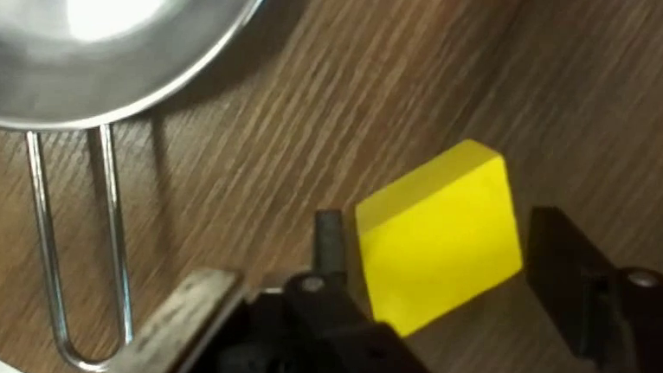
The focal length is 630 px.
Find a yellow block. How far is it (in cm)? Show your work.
Pixel: (437, 220)
Edge pixels: (365, 277), (511, 195)
Span in the image = sqrt((511 - 365)**2 + (277 - 195)**2) = 167 px
Real span ~ 4.2 cm
Depth = focal length * real span / span in the image = 630 * 4.2 / 167 = 15.8 cm
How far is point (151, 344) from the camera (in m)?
0.102
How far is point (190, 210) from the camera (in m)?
0.199
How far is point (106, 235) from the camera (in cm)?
19.8
